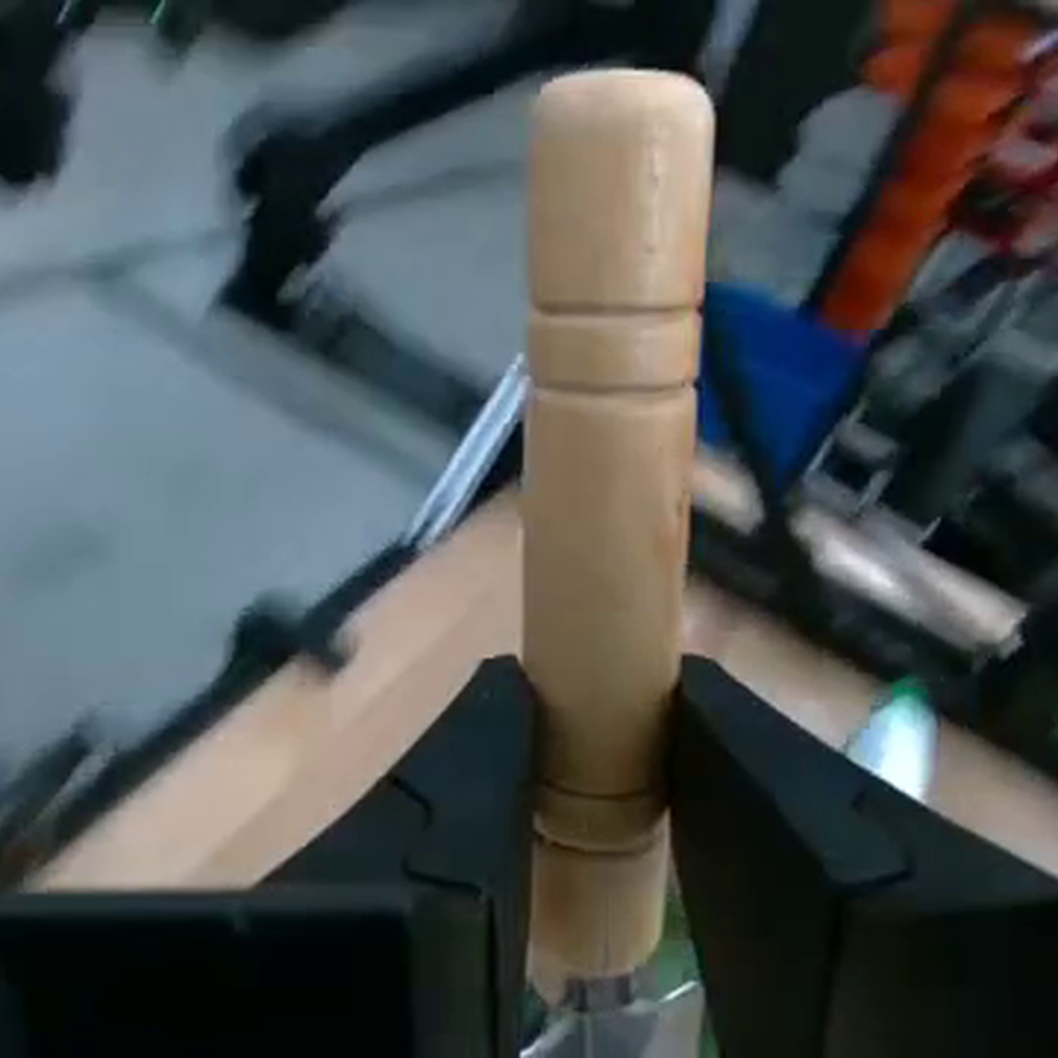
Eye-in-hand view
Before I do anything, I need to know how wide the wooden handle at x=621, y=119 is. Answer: The wooden handle at x=621, y=119 is approximately 16 mm in width.
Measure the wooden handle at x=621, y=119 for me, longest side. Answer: At full length, the wooden handle at x=621, y=119 measures close to 91 mm.
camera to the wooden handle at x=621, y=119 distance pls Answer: By my estimate, the wooden handle at x=621, y=119 is 80 mm from the camera.
